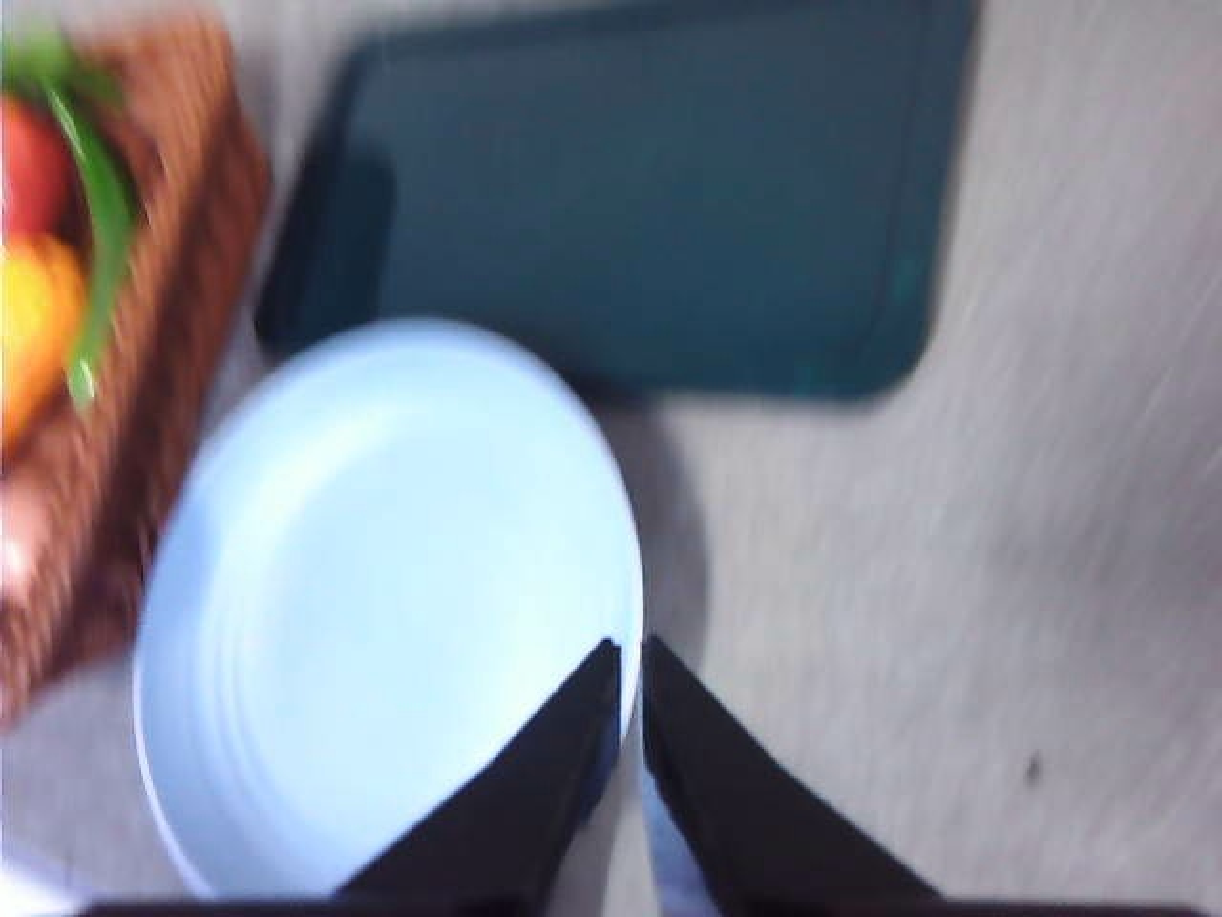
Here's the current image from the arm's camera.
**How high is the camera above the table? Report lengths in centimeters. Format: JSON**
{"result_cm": 23.9}

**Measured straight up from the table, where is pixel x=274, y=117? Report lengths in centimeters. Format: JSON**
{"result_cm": 0.0}

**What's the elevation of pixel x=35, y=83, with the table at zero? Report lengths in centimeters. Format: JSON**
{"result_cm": 6.9}

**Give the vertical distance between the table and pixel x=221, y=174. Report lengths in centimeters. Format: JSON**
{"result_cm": 3.2}

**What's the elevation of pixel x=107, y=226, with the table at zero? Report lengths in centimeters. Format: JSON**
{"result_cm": 5.0}

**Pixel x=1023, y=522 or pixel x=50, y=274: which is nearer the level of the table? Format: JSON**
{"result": "pixel x=1023, y=522"}

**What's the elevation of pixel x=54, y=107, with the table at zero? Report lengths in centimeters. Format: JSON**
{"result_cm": 6.4}

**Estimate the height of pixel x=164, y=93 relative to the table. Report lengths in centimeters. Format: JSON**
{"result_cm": 4.6}

